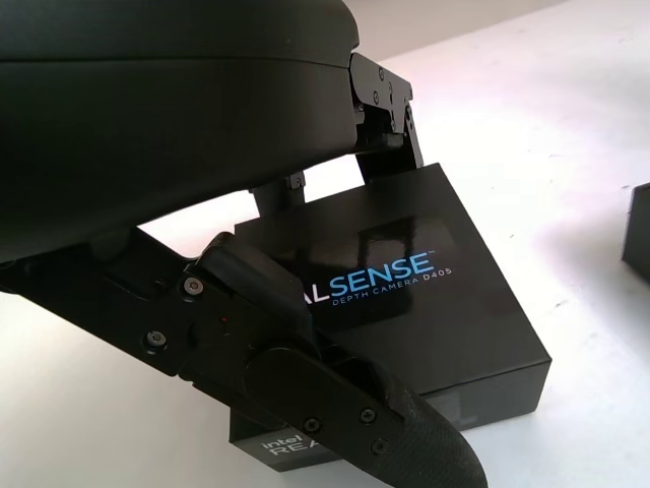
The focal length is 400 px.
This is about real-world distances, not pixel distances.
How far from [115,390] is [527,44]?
1.382ft

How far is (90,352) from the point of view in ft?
0.778

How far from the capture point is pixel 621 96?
27.1cm

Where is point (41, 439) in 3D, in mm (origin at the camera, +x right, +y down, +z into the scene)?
(-146, 103, 204)

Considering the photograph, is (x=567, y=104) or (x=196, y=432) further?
(x=567, y=104)

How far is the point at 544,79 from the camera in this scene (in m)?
0.309

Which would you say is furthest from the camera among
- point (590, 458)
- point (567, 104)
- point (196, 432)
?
point (567, 104)

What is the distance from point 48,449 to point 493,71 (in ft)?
1.334

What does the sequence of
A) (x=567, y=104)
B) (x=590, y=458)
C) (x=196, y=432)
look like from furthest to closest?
(x=567, y=104) > (x=196, y=432) > (x=590, y=458)

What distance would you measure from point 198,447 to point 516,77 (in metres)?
0.344

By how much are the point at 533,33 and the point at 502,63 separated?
0.210 feet

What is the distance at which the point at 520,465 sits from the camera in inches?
5.42

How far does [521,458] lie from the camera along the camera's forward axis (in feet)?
0.457

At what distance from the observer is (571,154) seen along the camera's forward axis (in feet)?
0.808

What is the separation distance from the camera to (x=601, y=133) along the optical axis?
25.0cm

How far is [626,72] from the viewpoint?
0.948ft

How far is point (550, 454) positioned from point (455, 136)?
0.219 m

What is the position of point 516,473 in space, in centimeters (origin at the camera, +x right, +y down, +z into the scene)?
(6.6, 8.0, 13.6)

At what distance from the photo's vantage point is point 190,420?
0.187 meters

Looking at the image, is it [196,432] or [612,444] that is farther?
[196,432]

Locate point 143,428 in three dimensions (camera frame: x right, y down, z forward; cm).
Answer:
(-8.7, 9.1, 19.0)

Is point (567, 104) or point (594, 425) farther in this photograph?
point (567, 104)

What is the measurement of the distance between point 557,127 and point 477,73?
11.1cm
